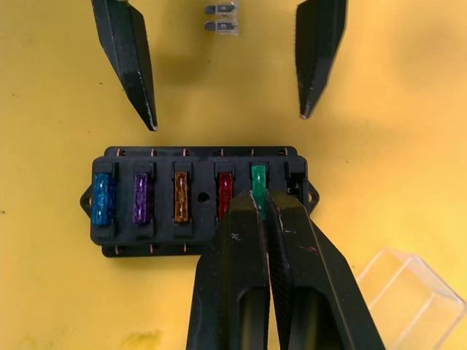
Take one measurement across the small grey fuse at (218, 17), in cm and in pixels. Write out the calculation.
Actual size ≈ 1.7 cm
Endpoints: (206, 17), (238, 17)
Size in pixels = 238 - 206 = 32 px
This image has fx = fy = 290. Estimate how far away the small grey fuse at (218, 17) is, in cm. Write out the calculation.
Distance from the camera = focal length * actual size / size in pixels = 290 * 1.7 / 32 = 15.4 cm
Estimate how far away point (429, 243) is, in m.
0.151
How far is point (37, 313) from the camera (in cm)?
12.9
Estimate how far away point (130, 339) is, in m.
0.131
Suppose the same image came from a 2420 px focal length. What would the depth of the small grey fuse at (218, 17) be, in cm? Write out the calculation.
Distance from the camera = focal length * actual size / size in pixels = 2420 * 1.7 / 32 = 128.6 cm
